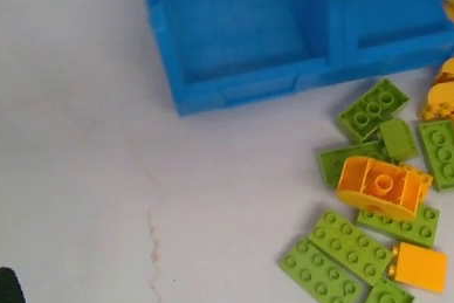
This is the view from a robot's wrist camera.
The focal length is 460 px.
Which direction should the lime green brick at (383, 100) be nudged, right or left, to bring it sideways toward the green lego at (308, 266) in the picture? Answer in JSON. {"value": "left"}
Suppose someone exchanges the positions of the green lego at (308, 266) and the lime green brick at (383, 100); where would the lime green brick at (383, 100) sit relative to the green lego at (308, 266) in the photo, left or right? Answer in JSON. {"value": "left"}
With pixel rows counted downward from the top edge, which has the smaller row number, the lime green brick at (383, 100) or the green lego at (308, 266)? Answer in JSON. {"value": "the lime green brick"}
